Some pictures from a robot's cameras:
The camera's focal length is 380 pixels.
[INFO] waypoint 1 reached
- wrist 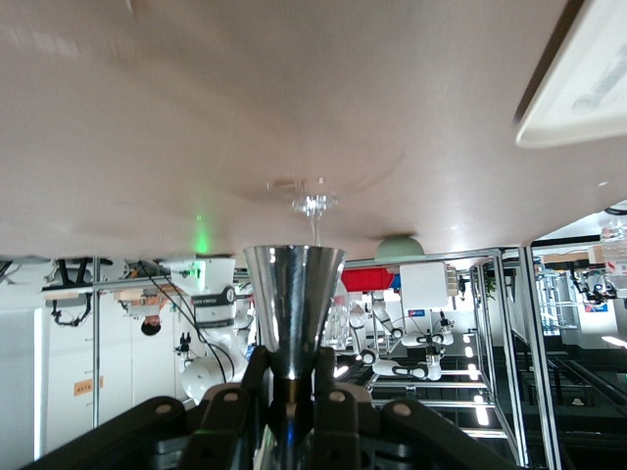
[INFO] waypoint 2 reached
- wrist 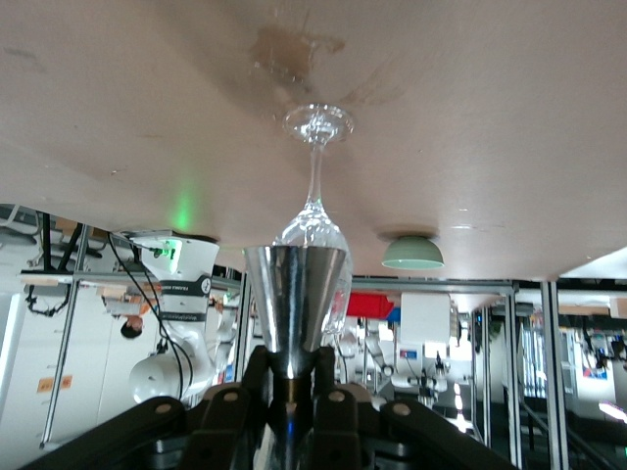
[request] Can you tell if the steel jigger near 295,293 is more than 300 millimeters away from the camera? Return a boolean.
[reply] False
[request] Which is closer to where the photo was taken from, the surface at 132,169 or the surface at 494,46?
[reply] The surface at 494,46
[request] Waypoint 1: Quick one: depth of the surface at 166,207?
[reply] 494 millimeters
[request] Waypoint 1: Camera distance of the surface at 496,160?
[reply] 393 millimeters
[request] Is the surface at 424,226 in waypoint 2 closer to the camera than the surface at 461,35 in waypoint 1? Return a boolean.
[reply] False
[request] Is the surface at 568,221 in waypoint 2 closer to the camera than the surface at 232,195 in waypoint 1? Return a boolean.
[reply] False
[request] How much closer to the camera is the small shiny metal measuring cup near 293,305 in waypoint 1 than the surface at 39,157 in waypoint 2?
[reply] 359 millimeters
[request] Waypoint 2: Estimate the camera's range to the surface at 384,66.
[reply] 282 millimeters
